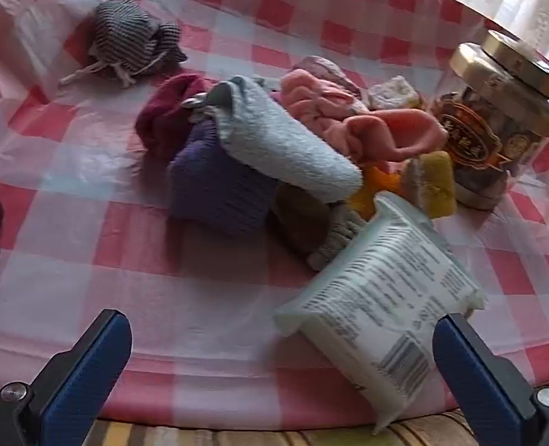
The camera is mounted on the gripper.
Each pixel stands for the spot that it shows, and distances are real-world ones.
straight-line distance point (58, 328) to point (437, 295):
0.22 m
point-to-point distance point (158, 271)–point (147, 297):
0.02 m
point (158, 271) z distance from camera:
0.23 m
